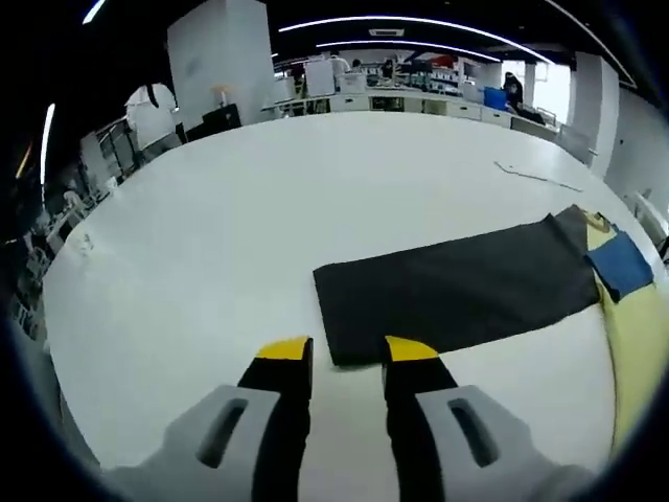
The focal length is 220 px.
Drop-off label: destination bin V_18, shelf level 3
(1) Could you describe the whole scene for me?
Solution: A wide-angle view looks across a large white table with several pieces of fabric on its right side and a gripper at the bottom. Behind it is a workspace with a dark ceiling, long strip lights, cluttered counters and a few people.
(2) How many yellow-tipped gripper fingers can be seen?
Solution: Two
(3) Between pixel column 435, row 65 and pixel column 439, row 280, which is at greater depth?
Solution: Pixel column 435, row 65.
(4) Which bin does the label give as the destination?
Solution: V_18
(5) Estimate depth: pixel column 440, row 189.
Solution: 11.1 inches.
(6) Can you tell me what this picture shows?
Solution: A two-fingered gripper reaches over a white table where a dark piece of fabric lies flat, with yellow and blue fabric at the right.
(7) Looking at this photo, is pixel column 352, row 90 farther from the camera than the spot at column 460, row 298? Return a boolean.
Solution: True
(8) If I'm looking through this camera, how far away is pixel column 217, row 221?
Solution: 10.4 inches.
